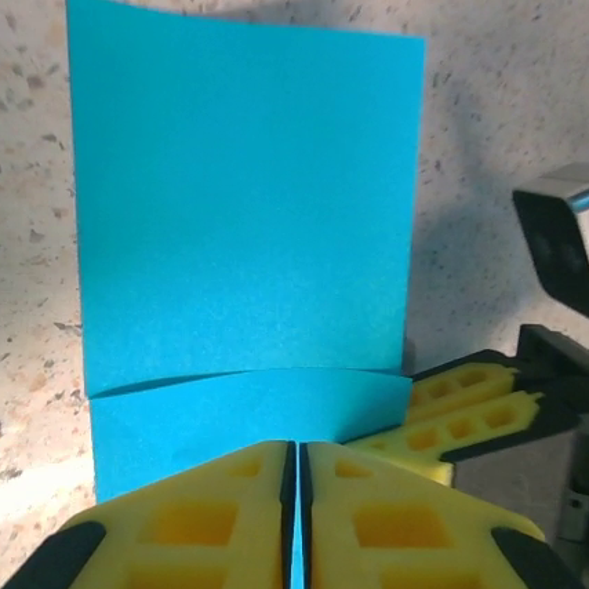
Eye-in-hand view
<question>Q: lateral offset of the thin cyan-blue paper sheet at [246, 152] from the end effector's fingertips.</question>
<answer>0.014 m left.</answer>
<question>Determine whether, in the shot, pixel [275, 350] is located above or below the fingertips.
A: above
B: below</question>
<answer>A</answer>
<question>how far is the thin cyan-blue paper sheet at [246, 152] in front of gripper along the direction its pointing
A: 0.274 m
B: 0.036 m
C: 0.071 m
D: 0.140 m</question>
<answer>C</answer>
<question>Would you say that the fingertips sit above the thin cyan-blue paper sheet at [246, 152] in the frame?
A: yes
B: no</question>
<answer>B</answer>
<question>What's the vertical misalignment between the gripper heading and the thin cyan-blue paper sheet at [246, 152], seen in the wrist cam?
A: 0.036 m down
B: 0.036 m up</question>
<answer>B</answer>
